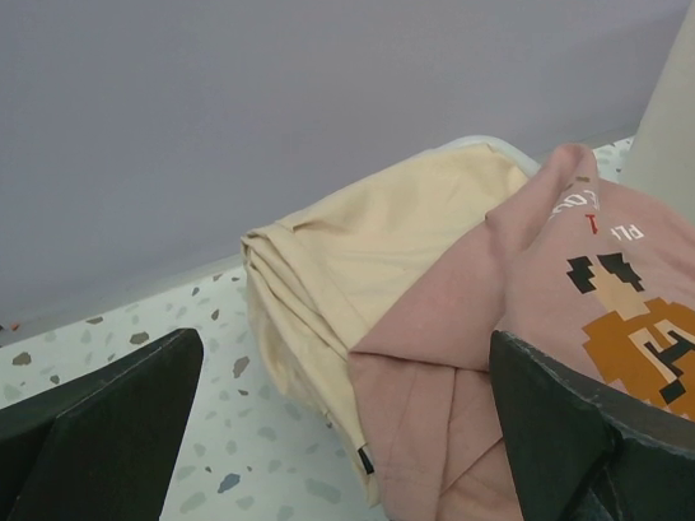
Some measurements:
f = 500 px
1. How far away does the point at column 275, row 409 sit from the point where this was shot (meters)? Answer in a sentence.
The distance between the lens and the point at column 275, row 409 is 0.437 m.
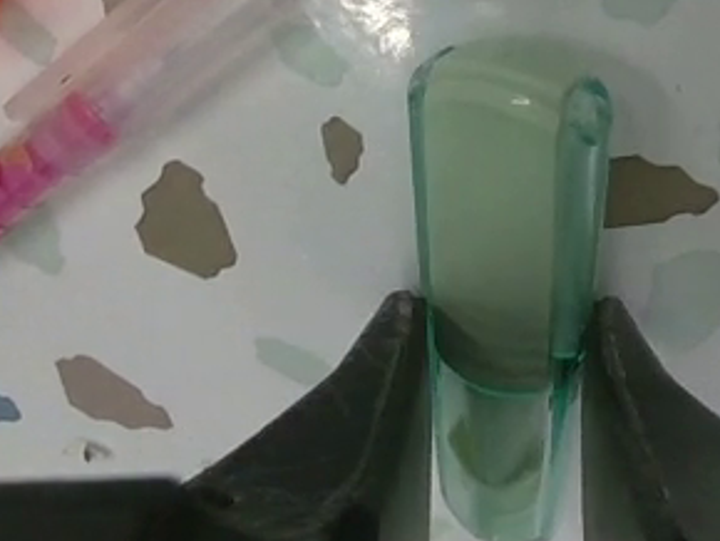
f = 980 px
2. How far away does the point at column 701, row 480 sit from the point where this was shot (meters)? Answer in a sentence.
The distance between the lens and the point at column 701, row 480 is 0.078 m.
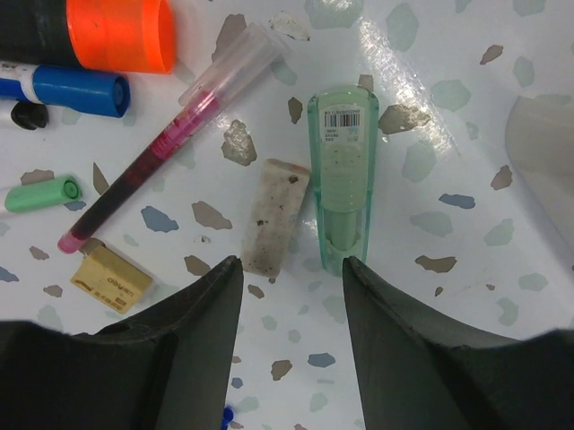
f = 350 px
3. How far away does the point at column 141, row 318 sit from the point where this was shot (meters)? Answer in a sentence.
The distance between the lens and the point at column 141, row 318 is 0.082 m.
